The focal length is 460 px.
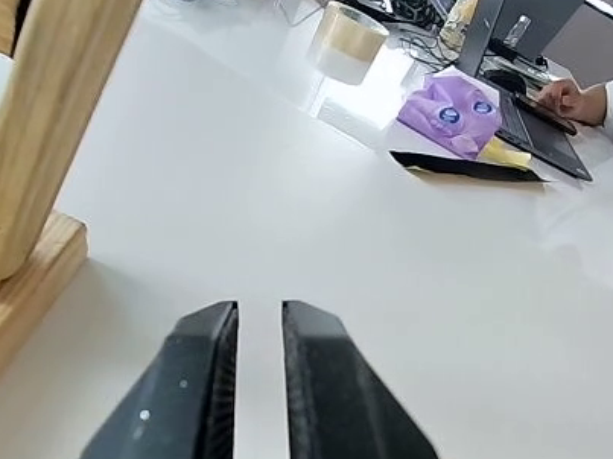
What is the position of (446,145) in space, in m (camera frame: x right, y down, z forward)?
(0.163, -0.097, 0.569)

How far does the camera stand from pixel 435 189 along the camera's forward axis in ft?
1.528

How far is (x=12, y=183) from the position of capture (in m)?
0.142

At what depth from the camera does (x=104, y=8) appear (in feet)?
0.409

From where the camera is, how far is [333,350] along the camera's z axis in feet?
0.234

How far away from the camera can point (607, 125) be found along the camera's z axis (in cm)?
96.7

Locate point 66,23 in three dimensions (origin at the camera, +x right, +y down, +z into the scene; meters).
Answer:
(-0.062, -0.053, 0.124)

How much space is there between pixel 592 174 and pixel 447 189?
1.533 feet

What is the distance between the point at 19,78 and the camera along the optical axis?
13.0 centimetres

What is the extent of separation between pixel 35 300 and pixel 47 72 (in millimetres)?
92

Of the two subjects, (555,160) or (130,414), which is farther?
(555,160)

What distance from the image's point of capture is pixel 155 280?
23.4cm

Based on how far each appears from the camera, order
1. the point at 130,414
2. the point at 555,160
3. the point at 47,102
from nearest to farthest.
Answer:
the point at 130,414, the point at 47,102, the point at 555,160

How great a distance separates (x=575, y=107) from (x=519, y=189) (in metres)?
0.500

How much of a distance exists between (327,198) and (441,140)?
25.9 cm

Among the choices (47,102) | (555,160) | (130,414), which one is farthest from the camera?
(555,160)

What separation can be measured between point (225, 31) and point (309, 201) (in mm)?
303

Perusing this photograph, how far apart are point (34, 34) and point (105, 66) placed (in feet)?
0.063

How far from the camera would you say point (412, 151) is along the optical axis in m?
0.519

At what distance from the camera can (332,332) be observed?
0.077 metres

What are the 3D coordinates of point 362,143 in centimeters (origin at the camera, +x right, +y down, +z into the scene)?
(5.5, -8.3, 47.3)
